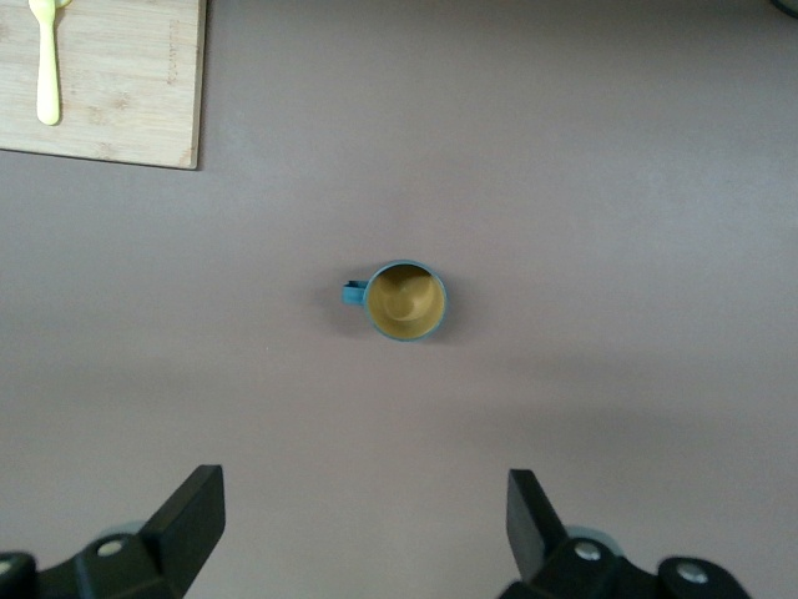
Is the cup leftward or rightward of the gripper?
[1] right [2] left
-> 1
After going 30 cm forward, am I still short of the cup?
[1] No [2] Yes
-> 2
